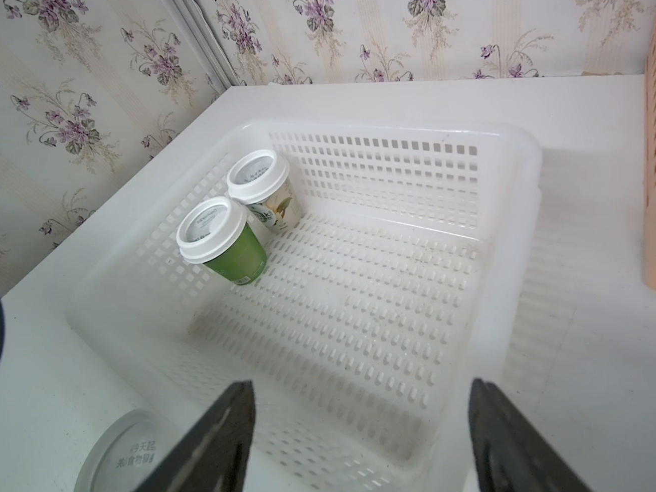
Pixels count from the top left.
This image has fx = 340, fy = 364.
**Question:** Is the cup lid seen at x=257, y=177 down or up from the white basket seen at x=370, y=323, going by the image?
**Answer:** Up

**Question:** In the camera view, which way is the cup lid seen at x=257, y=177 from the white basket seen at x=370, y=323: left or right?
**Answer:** Left

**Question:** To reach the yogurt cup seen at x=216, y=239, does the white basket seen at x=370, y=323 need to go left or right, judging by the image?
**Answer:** Left

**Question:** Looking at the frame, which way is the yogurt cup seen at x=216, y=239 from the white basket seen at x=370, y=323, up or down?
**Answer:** Up

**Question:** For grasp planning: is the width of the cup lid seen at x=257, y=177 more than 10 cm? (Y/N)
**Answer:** N

